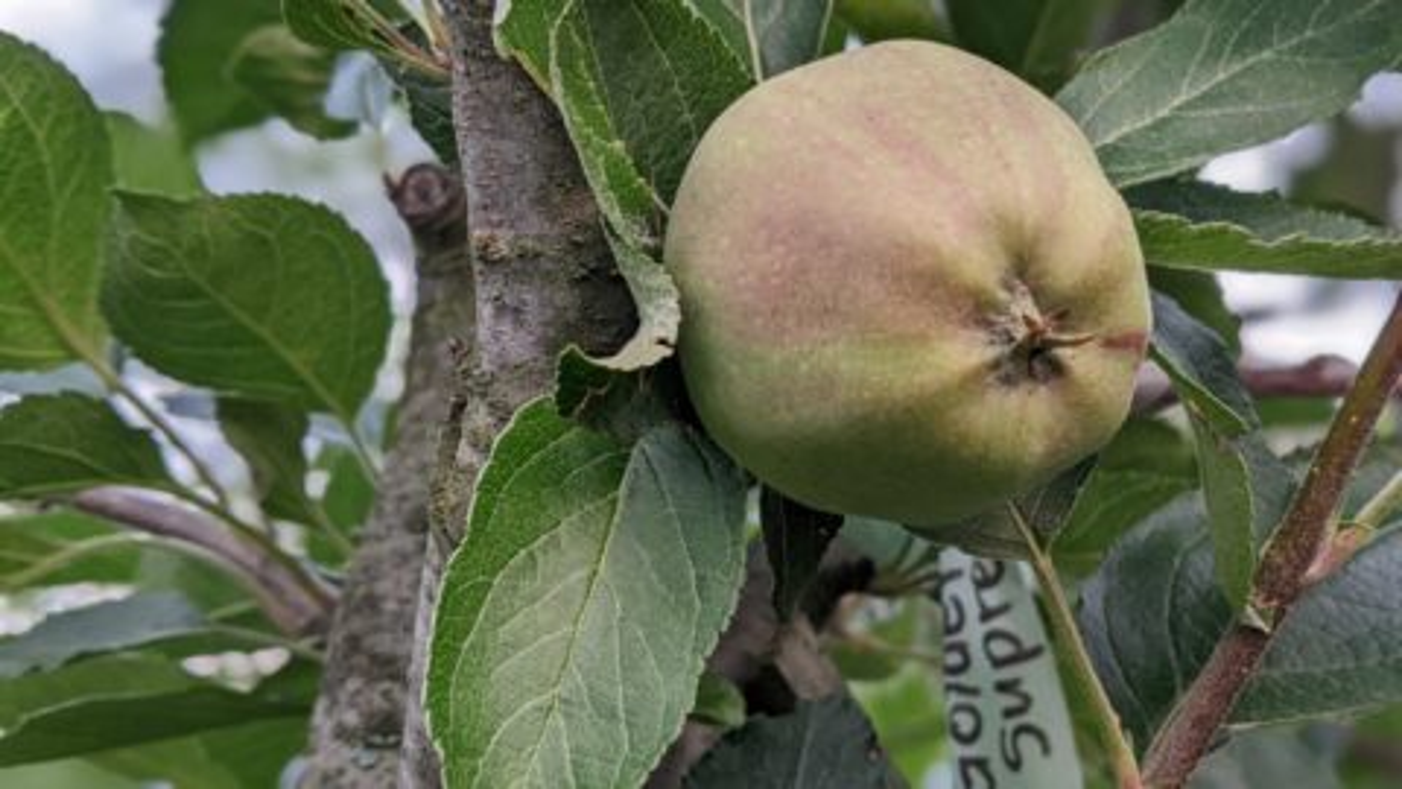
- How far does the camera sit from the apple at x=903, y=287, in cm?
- about 44 cm
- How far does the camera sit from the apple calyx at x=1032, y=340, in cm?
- about 44 cm
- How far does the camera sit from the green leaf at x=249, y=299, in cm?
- about 65 cm
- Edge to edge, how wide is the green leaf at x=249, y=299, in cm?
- about 6 cm
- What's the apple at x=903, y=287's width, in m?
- about 0.07 m
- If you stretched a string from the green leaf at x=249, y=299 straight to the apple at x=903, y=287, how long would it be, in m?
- about 0.25 m
